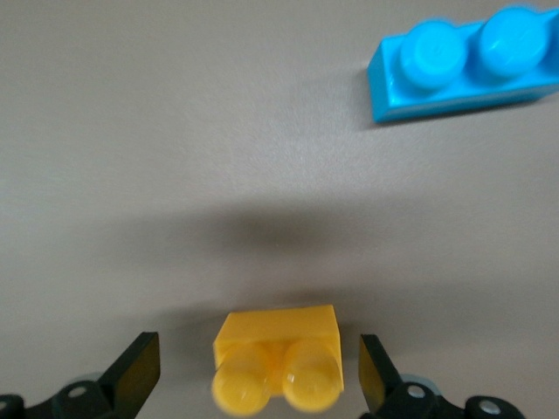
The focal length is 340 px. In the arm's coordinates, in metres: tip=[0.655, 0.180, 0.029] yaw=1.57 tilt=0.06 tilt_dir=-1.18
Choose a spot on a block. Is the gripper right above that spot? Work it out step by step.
Block: at (280, 358)
Spot straight below the gripper: (261, 341)
Offset right in the image ~ 0.010 m
Offset up in the image ~ -0.007 m
Image right, in the arm's axes = (cos(yaw), sin(yaw)) = (cos(1.57), sin(1.57)) = (0.001, 1.000)
Image up, in the arm's axes = (-sin(yaw), cos(yaw)) = (-1.000, 0.001)
Move = offset right * image right + offset up * image up = 0.010 * (0.001, 1.000) + (-0.007) * (-1.000, 0.001) = (0.007, 0.010) m
Goal = tip + move = (0.655, 0.180) + (0.007, 0.010) = (0.662, 0.190) m
Length of the move = sqrt(0.007**2 + 0.010**2) = 0.012 m
Lined up (within 0.02 m)? 0.012 < 0.02, so yes
